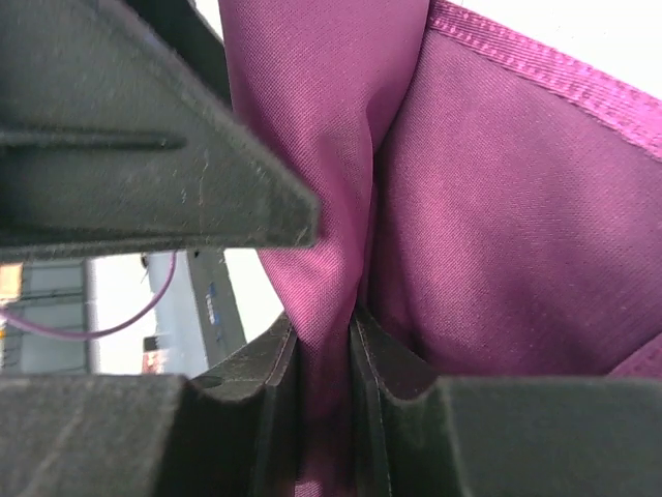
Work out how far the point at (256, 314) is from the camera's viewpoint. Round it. About 25 centimeters.
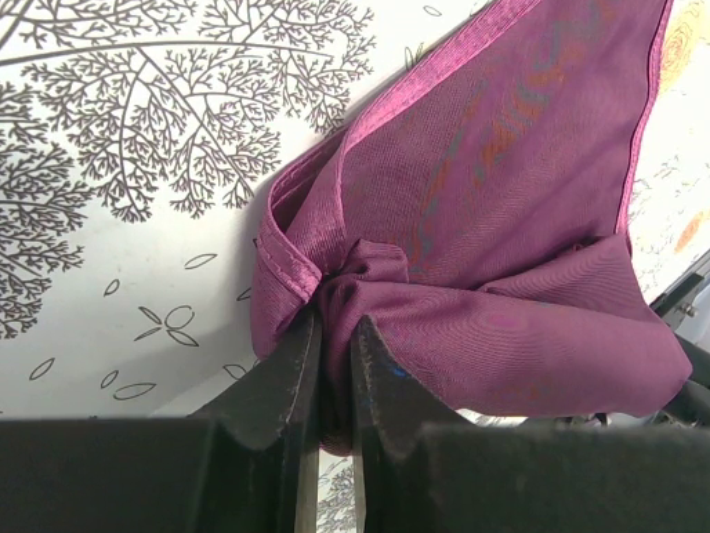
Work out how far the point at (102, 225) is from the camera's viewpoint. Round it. About 10 centimeters.
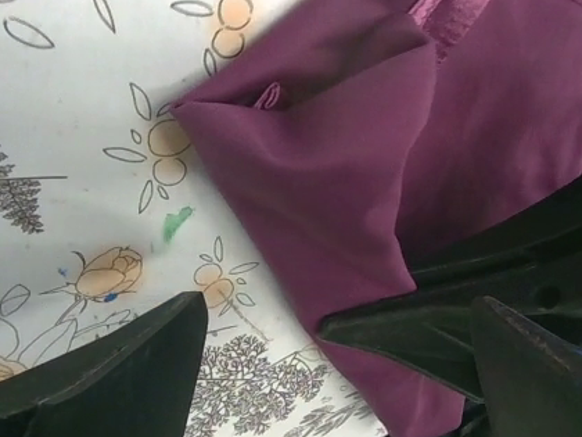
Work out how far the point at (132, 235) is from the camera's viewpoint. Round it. About 16 centimeters.
